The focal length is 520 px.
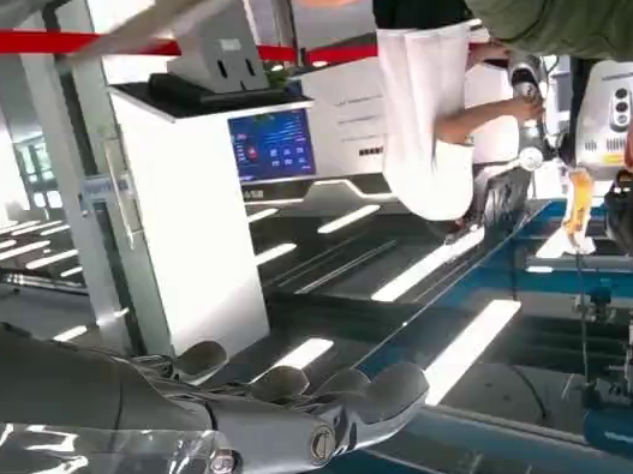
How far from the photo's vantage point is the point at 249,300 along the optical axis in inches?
167.50

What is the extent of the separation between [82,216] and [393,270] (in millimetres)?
4057

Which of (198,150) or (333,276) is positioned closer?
(198,150)

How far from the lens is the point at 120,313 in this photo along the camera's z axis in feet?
13.30

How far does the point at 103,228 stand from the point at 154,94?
284.1 cm

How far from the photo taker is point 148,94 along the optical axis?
4.389ft

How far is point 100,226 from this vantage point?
12.793 feet

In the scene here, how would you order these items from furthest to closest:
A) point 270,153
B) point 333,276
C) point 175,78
point 270,153
point 333,276
point 175,78

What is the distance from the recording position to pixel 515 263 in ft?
17.38

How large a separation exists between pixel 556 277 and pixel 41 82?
15.055ft

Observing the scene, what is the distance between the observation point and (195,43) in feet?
4.35

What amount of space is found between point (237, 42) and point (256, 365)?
10.382ft

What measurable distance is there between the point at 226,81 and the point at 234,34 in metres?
0.14

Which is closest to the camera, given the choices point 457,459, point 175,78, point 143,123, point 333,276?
point 175,78

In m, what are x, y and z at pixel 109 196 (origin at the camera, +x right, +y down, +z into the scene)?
(-1.412, -0.278, 3.467)

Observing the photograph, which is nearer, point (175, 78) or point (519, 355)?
point (175, 78)

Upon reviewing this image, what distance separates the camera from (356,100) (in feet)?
28.33

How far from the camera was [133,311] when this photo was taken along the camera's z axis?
155.09 inches

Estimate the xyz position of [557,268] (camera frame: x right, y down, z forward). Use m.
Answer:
(2.136, 0.282, 4.737)

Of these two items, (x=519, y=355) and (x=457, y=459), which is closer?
(x=457, y=459)

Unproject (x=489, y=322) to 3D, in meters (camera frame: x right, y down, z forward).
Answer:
(1.163, 0.580, 3.572)

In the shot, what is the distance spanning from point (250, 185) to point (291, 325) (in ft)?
18.50

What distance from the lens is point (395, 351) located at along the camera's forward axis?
3.43m
